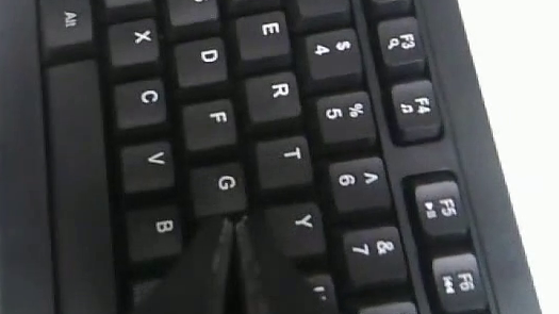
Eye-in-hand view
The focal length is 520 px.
in my own camera frame should I move up or down so I'm pointing straight at the keyboard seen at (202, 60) Answer: Up.
Determine if the end effector, advanced 0.03m along its pointing direction, would still be short of the keyboard. Answer: Yes.
